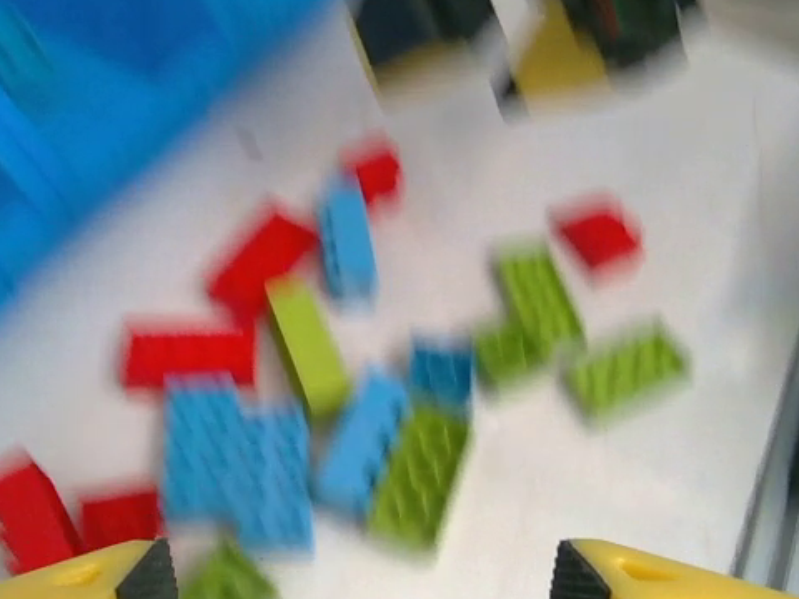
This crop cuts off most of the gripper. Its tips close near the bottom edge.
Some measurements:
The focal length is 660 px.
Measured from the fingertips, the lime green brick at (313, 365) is 21.0 centimetres away.
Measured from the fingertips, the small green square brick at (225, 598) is 18.6 centimetres away.
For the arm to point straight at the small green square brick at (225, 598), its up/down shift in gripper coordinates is 13.5 centimetres down.
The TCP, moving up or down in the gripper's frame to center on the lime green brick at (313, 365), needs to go 7.3 centimetres down.
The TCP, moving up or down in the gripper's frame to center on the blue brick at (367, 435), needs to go 9.4 centimetres down.
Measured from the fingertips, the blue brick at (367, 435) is 19.4 centimetres away.
